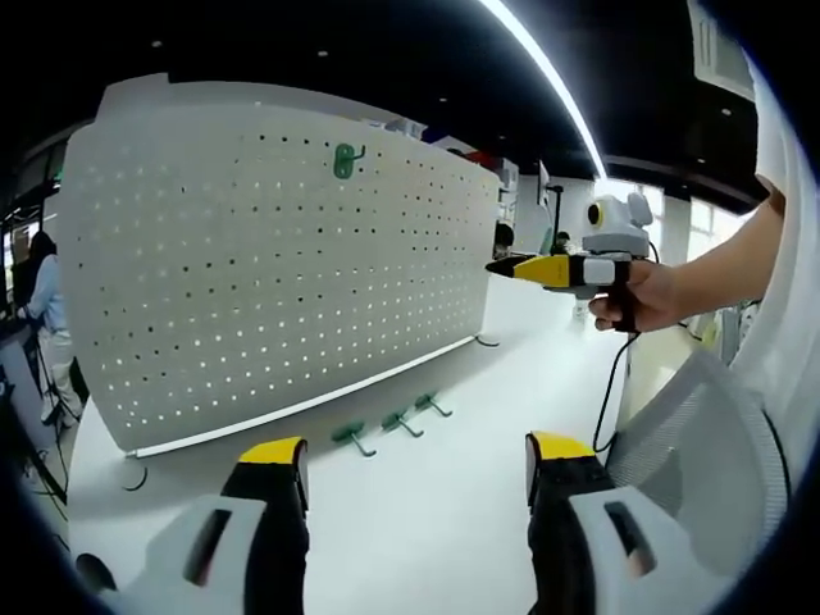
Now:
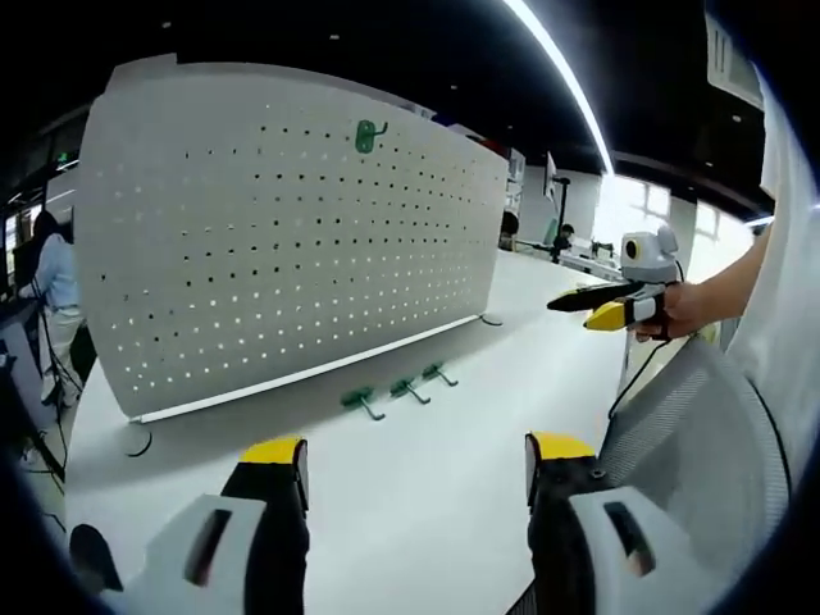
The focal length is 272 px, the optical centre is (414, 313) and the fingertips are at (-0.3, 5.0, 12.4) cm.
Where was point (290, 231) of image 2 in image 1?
[272, 264]
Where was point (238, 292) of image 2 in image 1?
[228, 329]
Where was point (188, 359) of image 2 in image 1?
[178, 397]
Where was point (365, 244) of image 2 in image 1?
[351, 271]
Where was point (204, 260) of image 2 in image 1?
[189, 299]
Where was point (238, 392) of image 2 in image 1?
[230, 428]
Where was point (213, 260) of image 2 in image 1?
[198, 298]
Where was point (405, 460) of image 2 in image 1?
[398, 496]
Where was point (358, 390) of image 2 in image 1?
[349, 425]
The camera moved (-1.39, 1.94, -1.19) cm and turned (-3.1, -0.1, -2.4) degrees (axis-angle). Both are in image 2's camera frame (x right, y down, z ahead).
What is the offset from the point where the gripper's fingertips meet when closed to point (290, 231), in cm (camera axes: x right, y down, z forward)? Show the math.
Same point in image 1: (272, 264)
Lens distortion: too large to triangulate
Depth by eye ≈ 26.6 cm
Right of the camera ≈ -13.6 cm
Down from the camera ≈ -9.0 cm
Offset = (right, down, depth) − fingertips = (-13.6, -9.0, 26.6) − (-0.3, 5.0, 12.4) = (-13.3, -14.0, 14.2) cm
Between the fingers? no
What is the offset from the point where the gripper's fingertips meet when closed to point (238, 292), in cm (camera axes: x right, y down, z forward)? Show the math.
Same point in image 1: (228, 329)
Lens distortion: too large to triangulate
Depth by eye ≈ 24.7 cm
Right of the camera ≈ -18.9 cm
Down from the camera ≈ -2.2 cm
Offset = (right, down, depth) − fingertips = (-18.9, -2.2, 24.7) − (-0.3, 5.0, 12.4) = (-18.6, -7.2, 12.3) cm
Between the fingers? no
